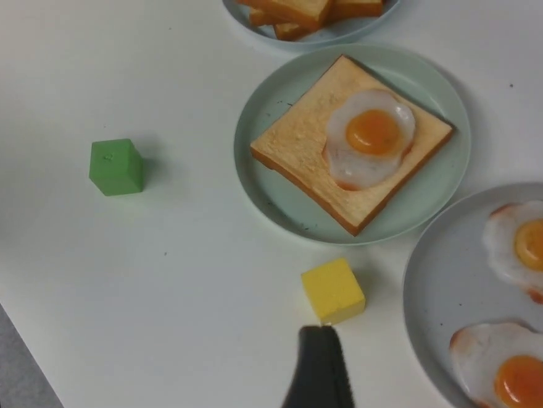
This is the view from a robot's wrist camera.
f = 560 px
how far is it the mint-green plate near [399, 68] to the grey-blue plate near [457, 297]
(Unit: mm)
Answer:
approx 204 mm
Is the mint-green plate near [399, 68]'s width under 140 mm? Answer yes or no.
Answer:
No.
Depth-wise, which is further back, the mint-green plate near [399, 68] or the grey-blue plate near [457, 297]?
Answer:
The mint-green plate is more distant.
